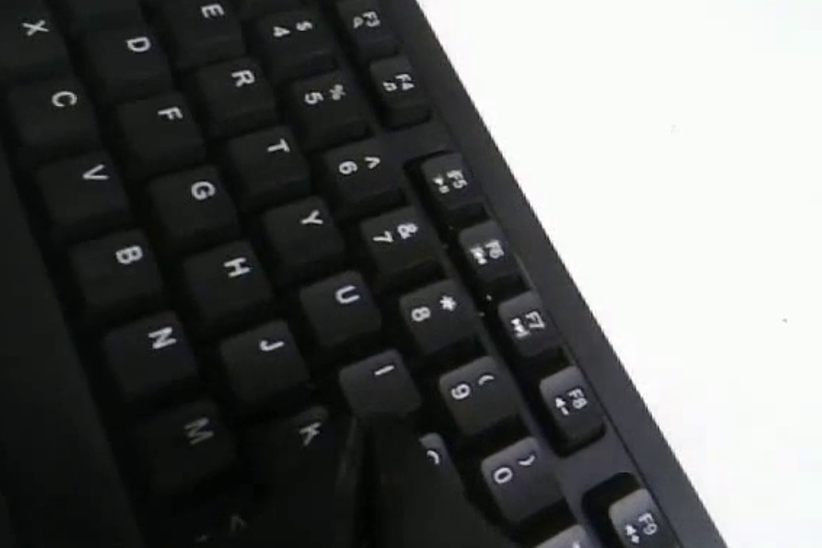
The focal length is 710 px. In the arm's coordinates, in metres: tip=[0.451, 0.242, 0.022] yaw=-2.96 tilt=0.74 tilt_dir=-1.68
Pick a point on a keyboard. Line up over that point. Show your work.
Keyboard: pixel (209, 220)
Where the gripper would land: (341, 511)
Error right in the image ≈ -0.028 m
Error up in the image ≈ 0.057 m
Image right, in the arm's axes = (cos(yaw), sin(yaw)) = (cos(-2.96), sin(-2.96)) = (-0.984, -0.181)
Image up, in the arm's axes = (-sin(yaw), cos(yaw)) = (0.181, -0.984)
Move = error right × image right + error up × image up = -0.028 × (-0.984, -0.181) + 0.057 × (0.181, -0.984) = (0.038, -0.051) m
Target = tip + move = (0.451, 0.242) + (0.038, -0.051) = (0.489, 0.191) m
Length of the move = √(0.038² + (-0.051)²) = 0.064 m
Lined up before moving (within 0.02 m)? 0.064 ≥ 0.02, so no
